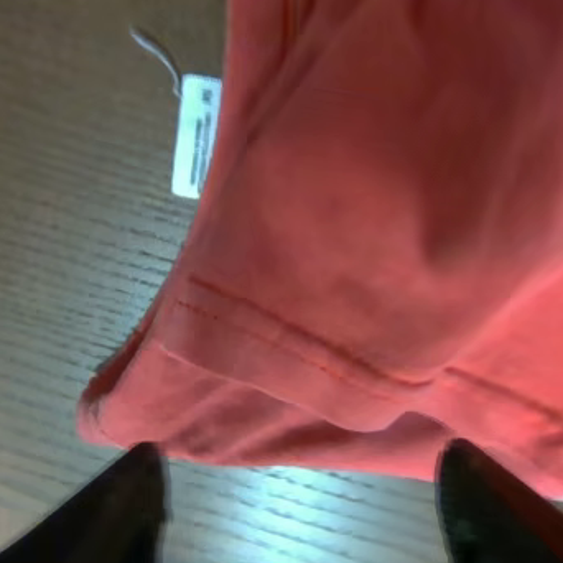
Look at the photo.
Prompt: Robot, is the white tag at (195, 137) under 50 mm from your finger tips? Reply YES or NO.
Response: NO

